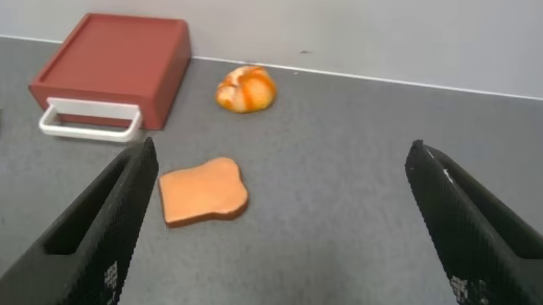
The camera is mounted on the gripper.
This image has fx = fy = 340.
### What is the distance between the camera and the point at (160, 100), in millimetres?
528 mm

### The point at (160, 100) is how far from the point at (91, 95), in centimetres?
10.0 cm

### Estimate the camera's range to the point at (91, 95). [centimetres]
49.9 cm

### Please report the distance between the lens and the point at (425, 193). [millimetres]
113 mm

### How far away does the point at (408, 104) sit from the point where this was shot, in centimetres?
62.6 cm

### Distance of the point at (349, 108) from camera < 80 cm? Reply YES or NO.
YES

